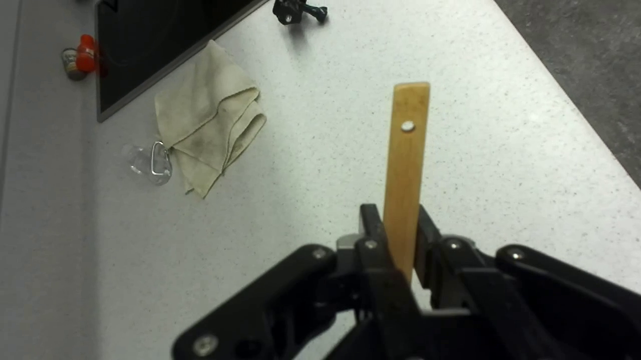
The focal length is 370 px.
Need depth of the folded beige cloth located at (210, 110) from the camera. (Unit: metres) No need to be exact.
0.47 metres or so.
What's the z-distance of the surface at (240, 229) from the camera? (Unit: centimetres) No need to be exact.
Somewhere near 41 centimetres.
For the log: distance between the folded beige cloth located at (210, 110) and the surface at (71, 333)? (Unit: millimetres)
Estimated: 346 millimetres.
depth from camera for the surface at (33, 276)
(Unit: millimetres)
It's about 485 millimetres away.
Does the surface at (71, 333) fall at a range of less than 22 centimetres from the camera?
no
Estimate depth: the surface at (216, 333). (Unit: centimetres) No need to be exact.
Roughly 9 centimetres from the viewpoint.
